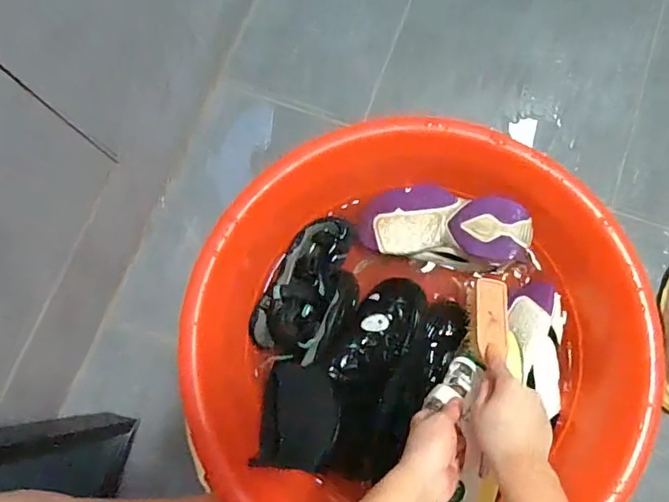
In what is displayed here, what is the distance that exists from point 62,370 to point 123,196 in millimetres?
241

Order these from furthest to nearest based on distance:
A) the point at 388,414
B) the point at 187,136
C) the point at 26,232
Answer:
the point at 187,136, the point at 388,414, the point at 26,232

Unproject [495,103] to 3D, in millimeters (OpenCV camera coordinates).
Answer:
(261, -238, 793)

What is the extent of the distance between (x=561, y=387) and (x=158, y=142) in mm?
622

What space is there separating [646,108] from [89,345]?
90.1 centimetres

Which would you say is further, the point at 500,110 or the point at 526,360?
the point at 500,110

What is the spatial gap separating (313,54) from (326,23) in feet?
0.191

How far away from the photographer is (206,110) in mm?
775

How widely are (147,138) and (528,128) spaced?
0.562 m

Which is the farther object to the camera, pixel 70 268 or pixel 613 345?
pixel 70 268

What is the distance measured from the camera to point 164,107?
0.681 meters

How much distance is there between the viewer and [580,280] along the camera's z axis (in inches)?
23.67

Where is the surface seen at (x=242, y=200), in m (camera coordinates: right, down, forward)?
(-0.104, -0.058, 0.581)

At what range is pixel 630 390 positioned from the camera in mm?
524

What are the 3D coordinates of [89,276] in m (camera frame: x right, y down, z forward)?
(-0.309, 0.033, 0.660)

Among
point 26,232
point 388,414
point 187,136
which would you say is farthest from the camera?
point 187,136

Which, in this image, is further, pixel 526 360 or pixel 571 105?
pixel 571 105

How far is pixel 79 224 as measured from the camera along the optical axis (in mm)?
605

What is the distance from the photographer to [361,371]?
591mm

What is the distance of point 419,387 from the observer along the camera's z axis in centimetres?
60.8

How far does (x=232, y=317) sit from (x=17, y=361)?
9.45 inches

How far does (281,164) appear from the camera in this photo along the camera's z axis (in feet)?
1.928

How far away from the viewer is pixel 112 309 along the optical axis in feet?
2.382
